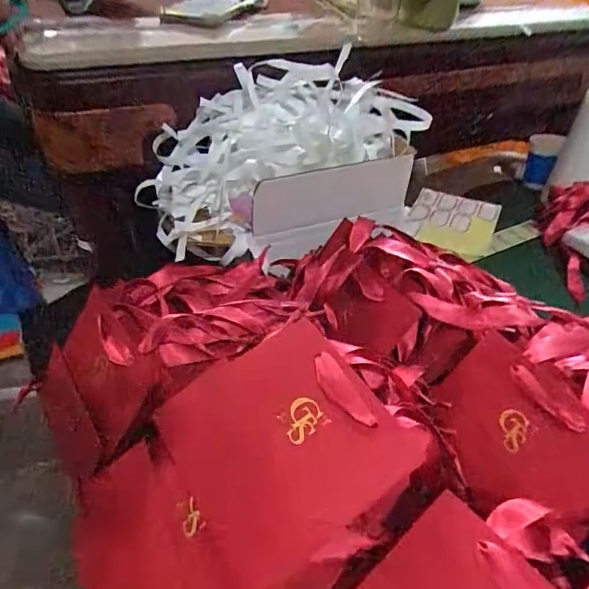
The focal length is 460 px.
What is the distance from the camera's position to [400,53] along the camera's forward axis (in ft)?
1.918

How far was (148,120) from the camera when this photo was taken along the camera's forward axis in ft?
1.669

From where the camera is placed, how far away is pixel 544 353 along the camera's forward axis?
37.9 cm

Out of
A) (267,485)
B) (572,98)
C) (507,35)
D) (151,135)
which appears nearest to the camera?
(267,485)

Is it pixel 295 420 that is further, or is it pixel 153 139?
pixel 153 139

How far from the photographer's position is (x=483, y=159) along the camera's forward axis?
835 mm

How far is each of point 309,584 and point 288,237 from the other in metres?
0.323

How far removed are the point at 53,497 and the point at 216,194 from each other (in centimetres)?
81.6

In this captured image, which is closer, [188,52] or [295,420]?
[295,420]

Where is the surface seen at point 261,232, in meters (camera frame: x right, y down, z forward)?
(-0.036, -0.067, 0.494)

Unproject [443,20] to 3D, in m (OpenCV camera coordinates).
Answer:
(0.200, -0.367, 0.610)

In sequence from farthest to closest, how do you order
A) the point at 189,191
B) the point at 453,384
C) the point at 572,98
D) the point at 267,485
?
the point at 572,98, the point at 189,191, the point at 453,384, the point at 267,485

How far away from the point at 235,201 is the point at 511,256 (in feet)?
1.369

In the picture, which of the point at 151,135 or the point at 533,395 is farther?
the point at 151,135

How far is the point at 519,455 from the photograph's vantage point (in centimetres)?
36.4

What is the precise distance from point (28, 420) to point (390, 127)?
38.73 inches

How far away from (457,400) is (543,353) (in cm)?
8.0

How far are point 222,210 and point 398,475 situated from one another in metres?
0.299

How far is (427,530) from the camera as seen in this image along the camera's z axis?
1.026 ft

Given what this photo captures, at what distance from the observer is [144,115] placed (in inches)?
20.06

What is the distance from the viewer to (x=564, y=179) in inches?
28.91

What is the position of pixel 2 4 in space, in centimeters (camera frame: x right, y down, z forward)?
(-30.9, -30.7, 48.0)

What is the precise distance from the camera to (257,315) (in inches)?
16.58
